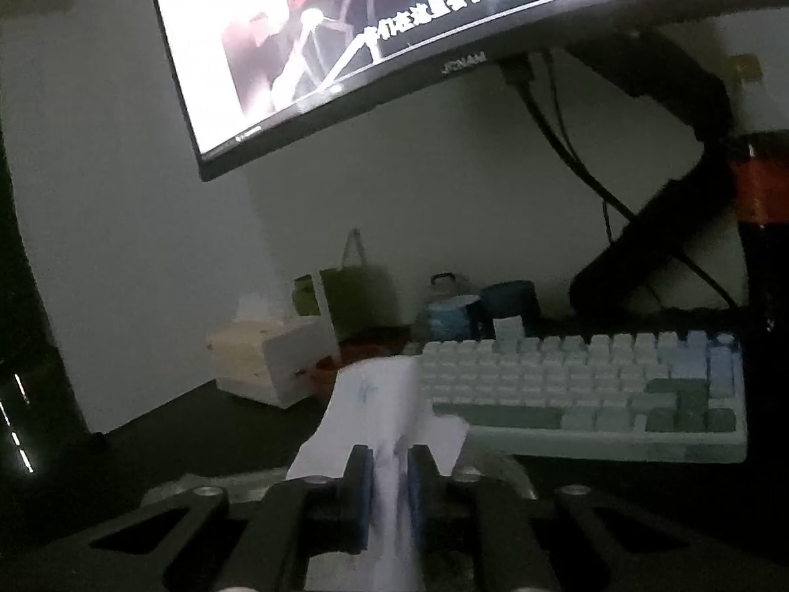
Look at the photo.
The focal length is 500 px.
> Does the tissue box near column 259, row 360 lie within pixel columns 0 to width / 2?
Yes.
> If the camera pans steadily, which direction, left or right, keeps the white keyboard near column 646, row 396 in view the longest?
Right.
> If the tissue box near column 259, row 360 slid sideways at a constant speed, which way, left or right, would get it out of the photo sooner?
Left.
